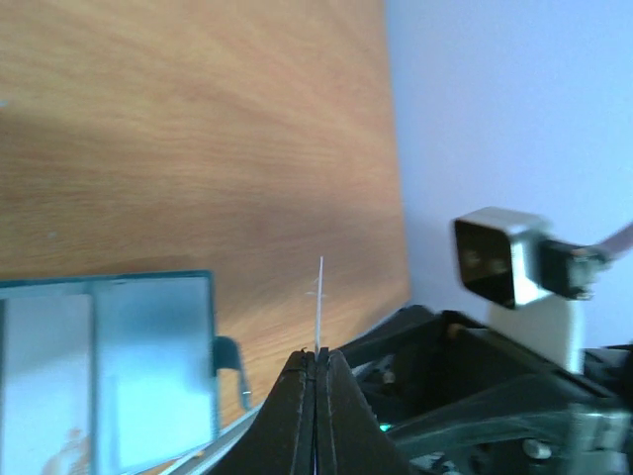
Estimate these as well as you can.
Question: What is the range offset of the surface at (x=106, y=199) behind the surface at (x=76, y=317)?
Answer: Around 3.2 centimetres.

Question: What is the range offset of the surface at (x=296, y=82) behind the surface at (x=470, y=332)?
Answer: Around 21.3 centimetres.

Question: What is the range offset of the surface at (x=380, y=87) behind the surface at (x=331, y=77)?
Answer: Around 18.2 centimetres.

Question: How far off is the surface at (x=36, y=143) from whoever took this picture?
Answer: Around 18.0 centimetres.

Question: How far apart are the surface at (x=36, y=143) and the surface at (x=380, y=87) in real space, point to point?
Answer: Around 59.1 centimetres.

